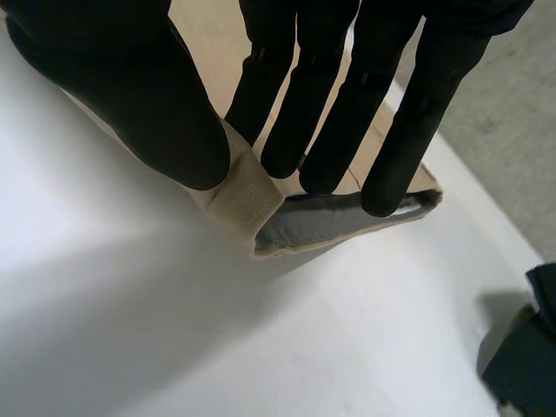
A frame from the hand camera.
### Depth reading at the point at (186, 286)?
20 cm

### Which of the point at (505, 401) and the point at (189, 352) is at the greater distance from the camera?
the point at (505, 401)

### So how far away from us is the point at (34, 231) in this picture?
18 cm

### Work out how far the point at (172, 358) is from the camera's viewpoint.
17 cm

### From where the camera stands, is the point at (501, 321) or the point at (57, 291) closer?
the point at (57, 291)

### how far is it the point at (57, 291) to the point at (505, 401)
34 cm

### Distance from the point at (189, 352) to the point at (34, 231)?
10 cm

